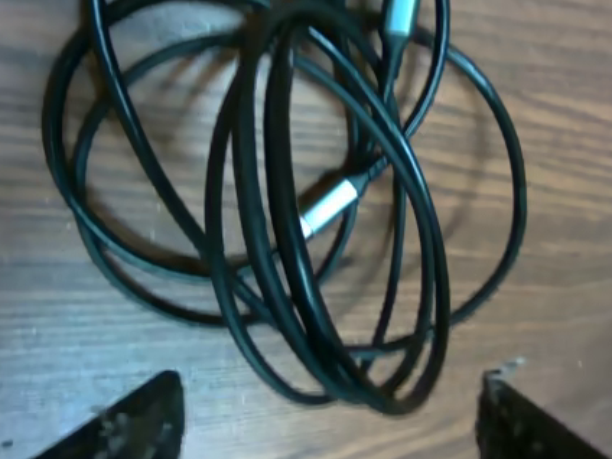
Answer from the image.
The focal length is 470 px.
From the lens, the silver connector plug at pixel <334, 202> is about 16.7 centimetres away.
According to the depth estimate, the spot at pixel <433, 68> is 16.2 centimetres from the camera.
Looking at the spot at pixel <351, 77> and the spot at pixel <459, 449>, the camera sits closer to the spot at pixel <351, 77>.
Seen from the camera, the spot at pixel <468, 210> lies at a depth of 19.9 centimetres.
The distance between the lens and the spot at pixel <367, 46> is 14.9 centimetres.
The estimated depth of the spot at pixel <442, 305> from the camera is 13.9 centimetres.
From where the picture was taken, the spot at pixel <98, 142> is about 14.6 centimetres away.
